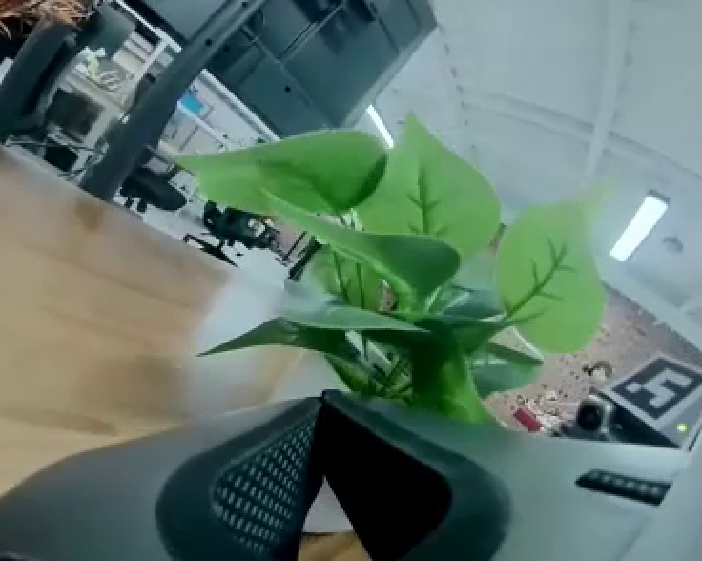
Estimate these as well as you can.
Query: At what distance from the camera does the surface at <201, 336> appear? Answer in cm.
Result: About 21.9cm
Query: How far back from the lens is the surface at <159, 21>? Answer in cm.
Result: About 32.7cm
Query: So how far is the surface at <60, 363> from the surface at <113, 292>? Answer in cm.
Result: About 8.7cm
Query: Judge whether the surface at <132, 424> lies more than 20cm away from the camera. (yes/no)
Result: No
